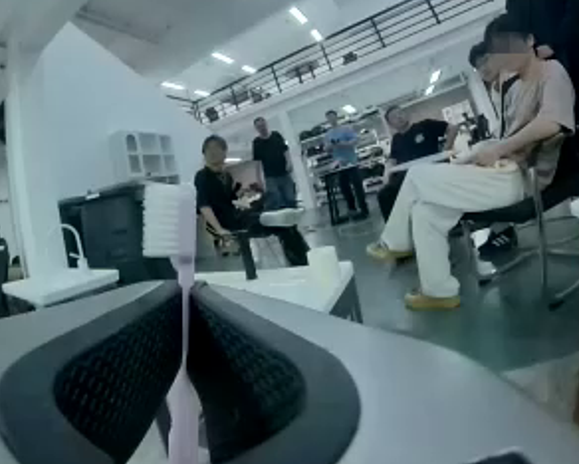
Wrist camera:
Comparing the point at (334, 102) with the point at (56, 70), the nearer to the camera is the point at (56, 70).
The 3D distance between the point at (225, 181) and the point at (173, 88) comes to 6.05 m.
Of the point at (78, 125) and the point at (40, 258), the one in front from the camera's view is the point at (40, 258).
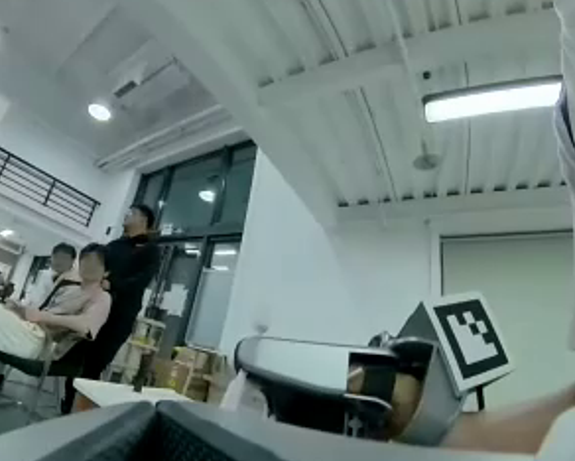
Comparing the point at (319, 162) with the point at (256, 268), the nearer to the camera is the point at (319, 162).
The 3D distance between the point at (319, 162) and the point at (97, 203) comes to 5.89 m.
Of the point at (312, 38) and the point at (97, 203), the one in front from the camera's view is the point at (312, 38).
